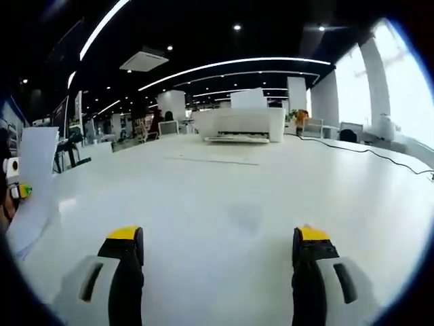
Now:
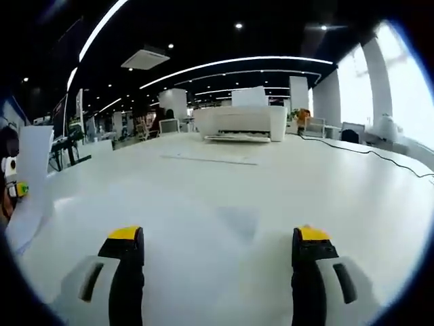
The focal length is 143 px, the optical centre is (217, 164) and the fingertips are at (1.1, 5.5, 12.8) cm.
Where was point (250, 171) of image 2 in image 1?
[250, 171]
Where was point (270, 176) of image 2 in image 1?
[271, 174]
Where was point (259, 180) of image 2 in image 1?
[260, 178]
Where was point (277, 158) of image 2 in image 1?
[276, 159]
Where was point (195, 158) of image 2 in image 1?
[196, 159]
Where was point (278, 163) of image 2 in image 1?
[277, 162]
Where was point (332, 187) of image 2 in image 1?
[330, 184]
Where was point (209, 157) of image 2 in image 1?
[210, 158]
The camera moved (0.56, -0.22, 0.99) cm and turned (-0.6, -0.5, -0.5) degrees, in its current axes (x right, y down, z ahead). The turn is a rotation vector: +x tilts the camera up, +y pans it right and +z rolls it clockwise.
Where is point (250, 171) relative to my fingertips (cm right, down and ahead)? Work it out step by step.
In image 1: (250, 171)
Lens distortion: small
With the camera's turn undone = (250, 171) rotated by (0.6, 0.5, 0.5) degrees = (251, 170)
Disparity in x = 251 - 250 = 1 px, too small to triangulate
Depth: about 27.0 cm
Right of the camera: about 6.4 cm
Down from the camera: about 1.3 cm
From the fingertips = (right, down, depth) - fingertips = (6.4, 1.3, 27.0) - (1.1, 5.5, 12.8) = (5.3, -4.2, 14.2) cm
Would closing now pinch that exact spot? no
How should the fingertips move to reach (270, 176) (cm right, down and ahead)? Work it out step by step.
In image 1: (271, 174)
Lens distortion: small
With the camera's turn undone = (271, 174) rotated by (0.6, 0.5, 0.5) degrees = (272, 173)
Disparity in y = 173 - 176 = -3 px, too small to triangulate
Depth: about 24.4 cm
Right of the camera: about 9.6 cm
Down from the camera: about 2.1 cm
From the fingertips = (right, down, depth) - fingertips = (9.6, 2.1, 24.4) - (1.1, 5.5, 12.8) = (8.5, -3.4, 11.6) cm
Would closing now pinch that exact spot? no
